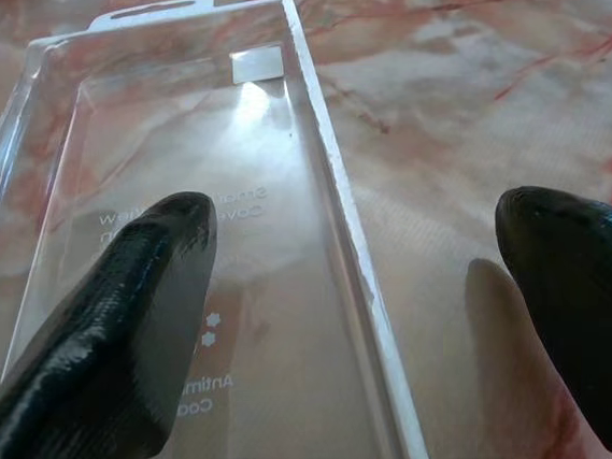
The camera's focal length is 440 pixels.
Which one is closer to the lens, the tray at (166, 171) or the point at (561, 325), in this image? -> The point at (561, 325)
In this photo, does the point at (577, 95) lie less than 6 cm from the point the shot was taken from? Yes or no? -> No
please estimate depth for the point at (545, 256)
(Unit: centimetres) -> 8.2 cm
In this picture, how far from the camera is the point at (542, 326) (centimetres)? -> 8.8 cm
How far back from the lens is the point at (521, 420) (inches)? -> 3.5 in
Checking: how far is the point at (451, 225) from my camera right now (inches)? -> 4.7 in
